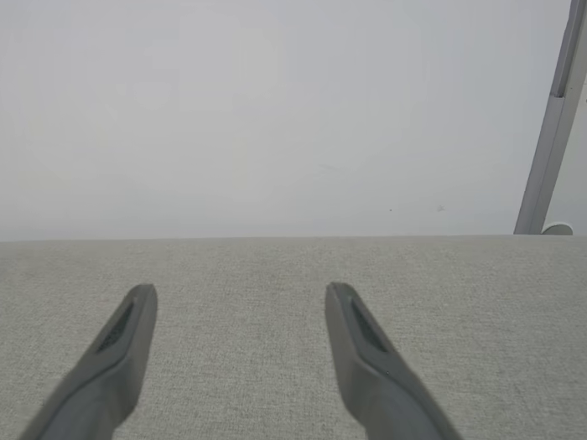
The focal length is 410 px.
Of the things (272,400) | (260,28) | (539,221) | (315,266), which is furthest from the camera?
(539,221)

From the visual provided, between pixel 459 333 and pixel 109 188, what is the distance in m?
0.486

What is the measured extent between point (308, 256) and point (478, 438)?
199mm

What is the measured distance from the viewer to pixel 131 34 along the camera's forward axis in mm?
476

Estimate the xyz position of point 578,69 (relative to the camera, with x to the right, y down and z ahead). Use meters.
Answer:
(0.334, -0.178, 0.530)

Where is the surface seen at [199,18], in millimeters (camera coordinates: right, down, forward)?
(-109, -236, 472)

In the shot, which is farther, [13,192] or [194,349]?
[13,192]

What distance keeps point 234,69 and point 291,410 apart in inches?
15.66

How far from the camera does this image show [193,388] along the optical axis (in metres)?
0.255

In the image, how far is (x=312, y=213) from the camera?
59.5cm

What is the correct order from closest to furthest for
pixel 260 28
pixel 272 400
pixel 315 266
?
pixel 272 400 < pixel 315 266 < pixel 260 28

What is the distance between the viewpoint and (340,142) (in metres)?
0.546

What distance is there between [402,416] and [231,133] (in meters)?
0.496

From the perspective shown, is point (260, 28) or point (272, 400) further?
point (260, 28)

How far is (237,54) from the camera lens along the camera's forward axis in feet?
1.614

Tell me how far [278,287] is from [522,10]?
1.346ft

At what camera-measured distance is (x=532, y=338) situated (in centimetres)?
29.4

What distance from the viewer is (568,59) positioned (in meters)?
0.520

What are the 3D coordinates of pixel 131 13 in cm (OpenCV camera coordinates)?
(-19.1, -24.6, 46.6)

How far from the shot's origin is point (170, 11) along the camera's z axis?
0.467 m

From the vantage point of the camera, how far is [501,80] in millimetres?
520

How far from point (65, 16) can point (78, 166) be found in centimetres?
19.8
